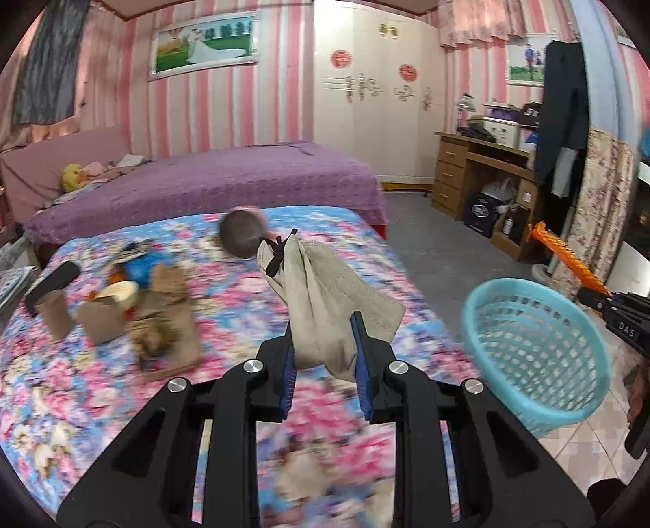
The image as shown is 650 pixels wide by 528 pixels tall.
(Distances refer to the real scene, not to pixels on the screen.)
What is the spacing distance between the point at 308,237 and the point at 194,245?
194 millimetres

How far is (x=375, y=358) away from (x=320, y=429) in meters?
0.12

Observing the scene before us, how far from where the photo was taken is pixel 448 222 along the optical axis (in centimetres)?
189.7

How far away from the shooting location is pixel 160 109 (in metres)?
2.05

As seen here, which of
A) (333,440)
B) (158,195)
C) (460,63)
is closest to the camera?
(333,440)

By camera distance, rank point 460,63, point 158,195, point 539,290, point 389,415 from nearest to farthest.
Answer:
point 389,415 < point 539,290 < point 158,195 < point 460,63

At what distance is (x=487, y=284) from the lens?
0.29 m

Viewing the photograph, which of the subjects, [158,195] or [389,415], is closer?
[389,415]

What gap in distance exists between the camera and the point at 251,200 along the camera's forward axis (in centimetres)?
98.9

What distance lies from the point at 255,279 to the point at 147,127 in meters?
3.10

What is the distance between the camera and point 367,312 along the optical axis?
0.449 ft

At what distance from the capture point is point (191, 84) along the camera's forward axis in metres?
2.03

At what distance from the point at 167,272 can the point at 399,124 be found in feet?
8.84

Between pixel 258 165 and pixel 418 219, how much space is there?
1334 mm

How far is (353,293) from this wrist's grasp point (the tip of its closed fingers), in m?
0.02

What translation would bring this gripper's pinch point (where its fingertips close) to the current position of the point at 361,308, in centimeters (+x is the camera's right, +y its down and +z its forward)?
(2.1, -0.7, 0.6)

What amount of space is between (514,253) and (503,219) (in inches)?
11.29

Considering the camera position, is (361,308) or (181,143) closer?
(361,308)

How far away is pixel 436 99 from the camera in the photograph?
2.23m

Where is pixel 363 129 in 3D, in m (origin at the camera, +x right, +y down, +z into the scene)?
(0.392, -1.295, 2.264)

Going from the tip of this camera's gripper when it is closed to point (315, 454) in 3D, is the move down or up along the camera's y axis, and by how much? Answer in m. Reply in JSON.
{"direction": "down", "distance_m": 0.103}

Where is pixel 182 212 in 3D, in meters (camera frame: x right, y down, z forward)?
(-0.597, -0.194, 0.925)

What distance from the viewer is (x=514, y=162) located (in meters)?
1.34

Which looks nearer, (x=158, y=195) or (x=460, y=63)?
(x=158, y=195)

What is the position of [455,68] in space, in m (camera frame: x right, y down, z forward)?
(1.496, -2.185, 1.959)

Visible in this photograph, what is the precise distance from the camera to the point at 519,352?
0.32 meters

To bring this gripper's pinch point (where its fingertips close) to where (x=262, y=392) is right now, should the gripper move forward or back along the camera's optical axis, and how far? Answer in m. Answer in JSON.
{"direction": "back", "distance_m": 0.061}
